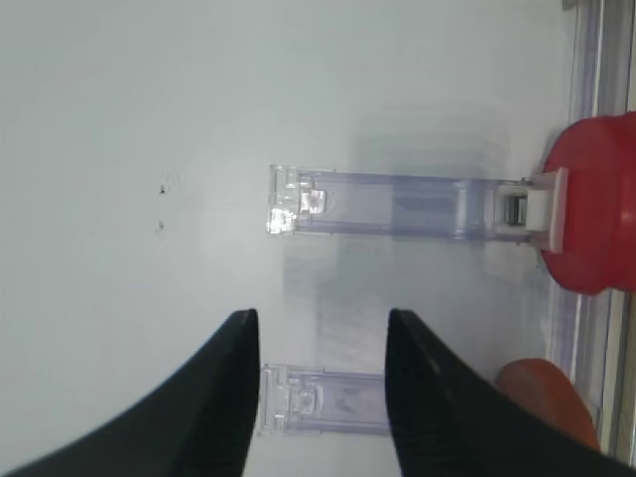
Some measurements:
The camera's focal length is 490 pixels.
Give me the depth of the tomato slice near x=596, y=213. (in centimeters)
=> 20.5 cm
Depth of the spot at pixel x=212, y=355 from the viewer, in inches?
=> 3.6 in
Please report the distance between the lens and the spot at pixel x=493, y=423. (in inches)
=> 2.8 in
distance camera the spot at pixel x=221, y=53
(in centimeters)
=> 27.6 cm
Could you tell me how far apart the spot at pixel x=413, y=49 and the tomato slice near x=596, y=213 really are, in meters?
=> 0.131 m
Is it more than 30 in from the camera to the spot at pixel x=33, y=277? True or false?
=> false
